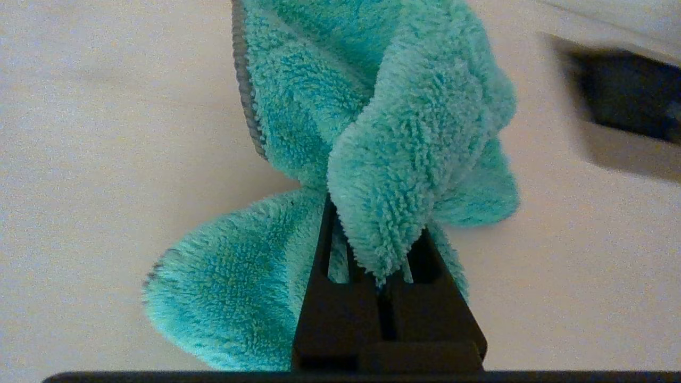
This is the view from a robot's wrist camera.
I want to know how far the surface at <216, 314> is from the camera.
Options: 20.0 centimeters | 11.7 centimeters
11.7 centimeters
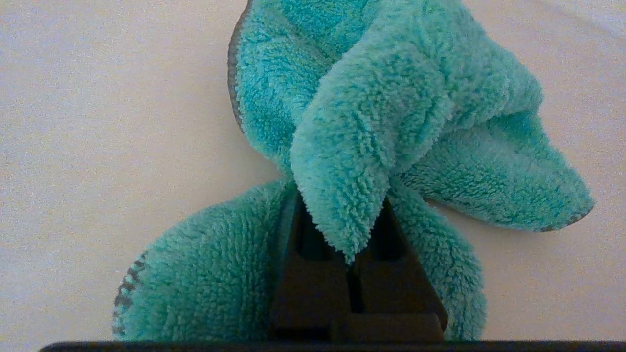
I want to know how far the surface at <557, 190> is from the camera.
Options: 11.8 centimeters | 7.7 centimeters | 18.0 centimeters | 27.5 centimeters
11.8 centimeters
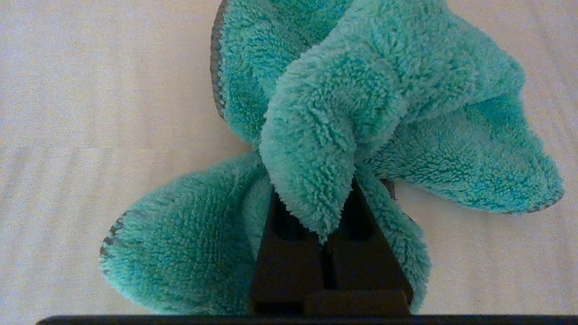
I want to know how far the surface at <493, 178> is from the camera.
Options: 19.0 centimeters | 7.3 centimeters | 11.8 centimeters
11.8 centimeters
